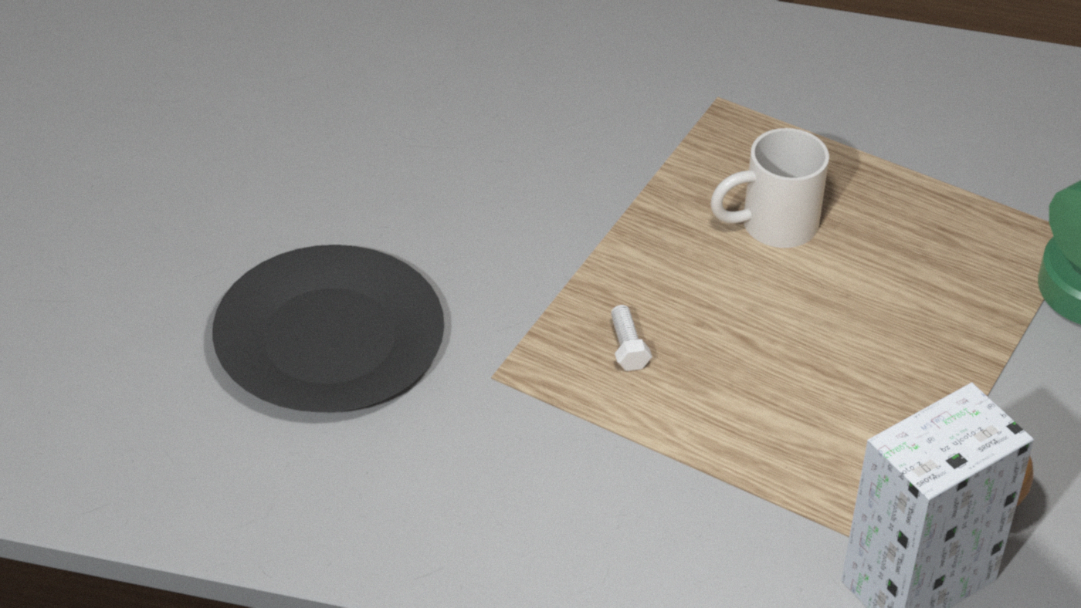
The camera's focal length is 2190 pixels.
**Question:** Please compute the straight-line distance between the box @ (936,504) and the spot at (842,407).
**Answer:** 0.27 meters

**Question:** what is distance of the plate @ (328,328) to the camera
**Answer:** 1.80 meters

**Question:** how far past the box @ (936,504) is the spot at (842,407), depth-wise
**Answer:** 0.26 meters

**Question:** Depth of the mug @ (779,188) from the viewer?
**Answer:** 1.83 meters

